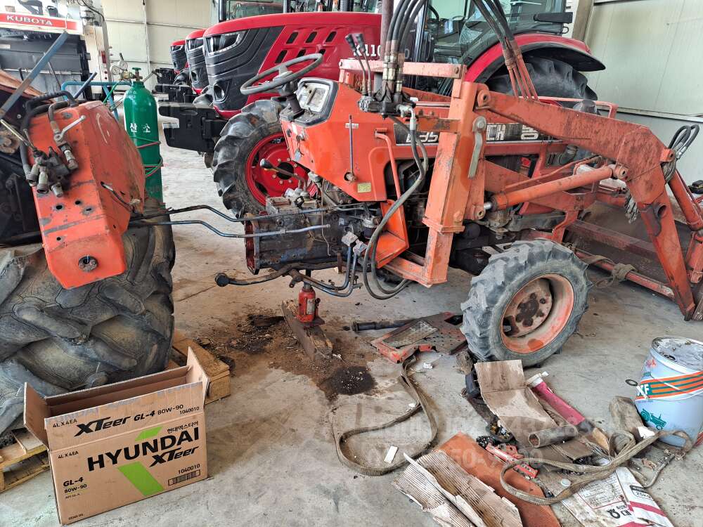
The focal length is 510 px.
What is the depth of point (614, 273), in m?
3.767
